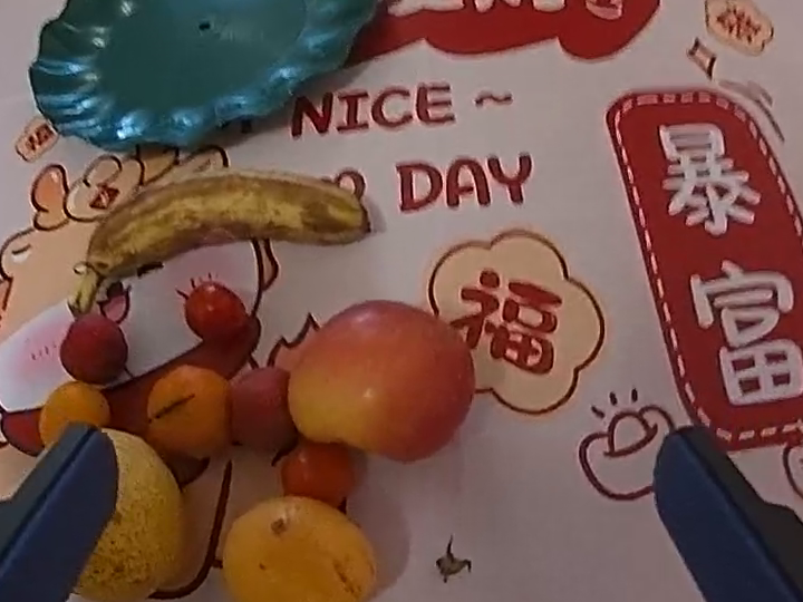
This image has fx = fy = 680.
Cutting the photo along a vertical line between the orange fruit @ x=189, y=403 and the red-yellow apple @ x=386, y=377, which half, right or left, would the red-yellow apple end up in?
Right
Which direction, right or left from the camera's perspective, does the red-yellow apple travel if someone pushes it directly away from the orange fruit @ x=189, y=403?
Right
